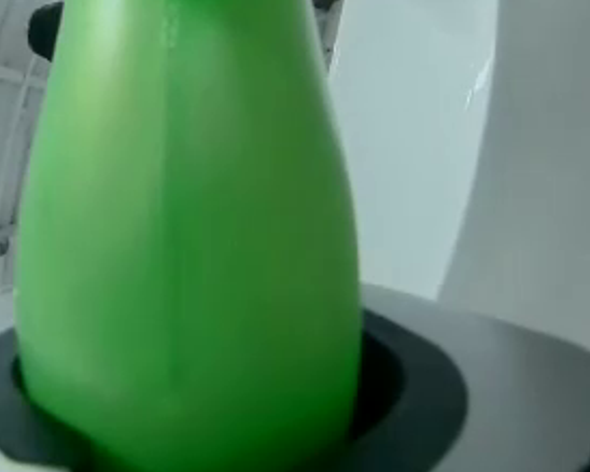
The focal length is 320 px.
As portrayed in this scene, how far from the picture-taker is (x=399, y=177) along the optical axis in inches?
22.71

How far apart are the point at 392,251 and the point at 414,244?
0.193 feet

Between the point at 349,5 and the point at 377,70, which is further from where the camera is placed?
the point at 349,5

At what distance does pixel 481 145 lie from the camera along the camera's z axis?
0.392 m

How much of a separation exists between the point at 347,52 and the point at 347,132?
1.018 ft

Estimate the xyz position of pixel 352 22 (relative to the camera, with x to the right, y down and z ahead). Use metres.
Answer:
(0.220, -0.658, 0.911)

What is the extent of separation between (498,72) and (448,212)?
0.189 m

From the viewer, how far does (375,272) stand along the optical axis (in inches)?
23.84

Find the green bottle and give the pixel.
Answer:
(186, 205)

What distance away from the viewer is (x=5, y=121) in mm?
2120

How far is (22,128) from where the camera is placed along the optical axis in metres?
2.457

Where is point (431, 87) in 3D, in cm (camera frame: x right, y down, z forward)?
(23.7, -22.5, 50.0)

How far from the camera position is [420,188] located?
512 mm

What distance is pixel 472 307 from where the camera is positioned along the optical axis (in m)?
0.457

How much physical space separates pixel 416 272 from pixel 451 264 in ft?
0.225

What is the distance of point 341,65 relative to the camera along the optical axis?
962 millimetres
